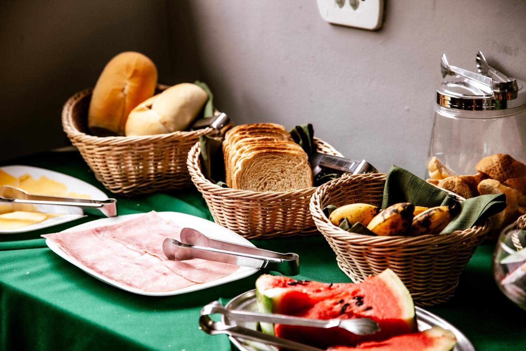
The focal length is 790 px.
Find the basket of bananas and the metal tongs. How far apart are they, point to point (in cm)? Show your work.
Basket of bananas: at (401, 233), depth ≈ 94.4 cm
Metal tongs: at (227, 253), depth ≈ 104.4 cm
Gap across the image ≈ 21.5 cm
Depth gap = 104.4 − 94.4 = 10.0 cm
Distance = √(gap across the image² + depth gap²) = √(21.5² + 10.0²) = 23.7 cm
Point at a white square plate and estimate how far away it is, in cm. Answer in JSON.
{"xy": [183, 223], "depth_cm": 120.4}
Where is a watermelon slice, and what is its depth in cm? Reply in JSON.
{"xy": [339, 305], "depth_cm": 89.4}
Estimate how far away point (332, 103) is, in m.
1.432
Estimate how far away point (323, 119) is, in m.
1.470
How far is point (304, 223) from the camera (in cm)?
116.1
